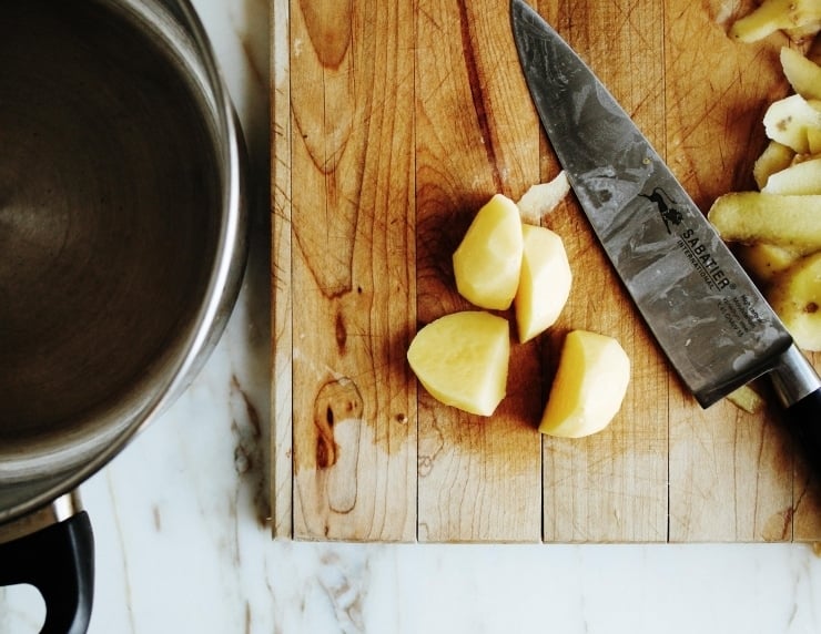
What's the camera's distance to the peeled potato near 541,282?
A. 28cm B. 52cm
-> B
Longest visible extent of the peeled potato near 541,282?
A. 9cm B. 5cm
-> B
